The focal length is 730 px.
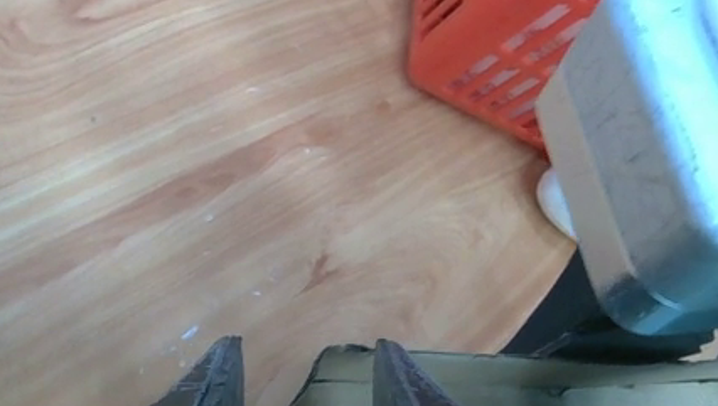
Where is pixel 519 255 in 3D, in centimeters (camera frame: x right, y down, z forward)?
(9.4, 3.2, 43.5)

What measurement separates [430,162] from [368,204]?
56mm

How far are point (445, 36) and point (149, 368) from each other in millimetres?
225

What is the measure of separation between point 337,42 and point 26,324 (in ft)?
0.743

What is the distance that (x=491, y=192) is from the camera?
1.439 feet

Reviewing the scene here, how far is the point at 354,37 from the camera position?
41.7cm

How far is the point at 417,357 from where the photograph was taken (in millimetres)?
184

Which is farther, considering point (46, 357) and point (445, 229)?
point (445, 229)

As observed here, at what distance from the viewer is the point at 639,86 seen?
89mm

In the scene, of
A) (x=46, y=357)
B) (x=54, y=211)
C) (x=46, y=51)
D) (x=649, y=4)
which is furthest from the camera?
(x=46, y=51)

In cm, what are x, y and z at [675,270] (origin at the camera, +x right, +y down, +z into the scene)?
(3.6, 0.8, 8.4)

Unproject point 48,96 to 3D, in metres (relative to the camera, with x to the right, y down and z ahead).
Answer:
(-0.130, -0.044, 0.301)

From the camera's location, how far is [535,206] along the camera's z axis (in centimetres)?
45.8

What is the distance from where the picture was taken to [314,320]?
338mm

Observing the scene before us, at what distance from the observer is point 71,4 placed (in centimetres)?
32.3

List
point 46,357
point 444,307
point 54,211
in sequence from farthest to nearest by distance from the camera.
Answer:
point 444,307 > point 54,211 > point 46,357

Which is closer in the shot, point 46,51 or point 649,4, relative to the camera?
point 649,4

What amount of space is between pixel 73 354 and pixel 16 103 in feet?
0.347

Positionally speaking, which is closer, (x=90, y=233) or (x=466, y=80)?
(x=90, y=233)

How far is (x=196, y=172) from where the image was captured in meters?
0.330

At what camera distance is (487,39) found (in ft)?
1.224
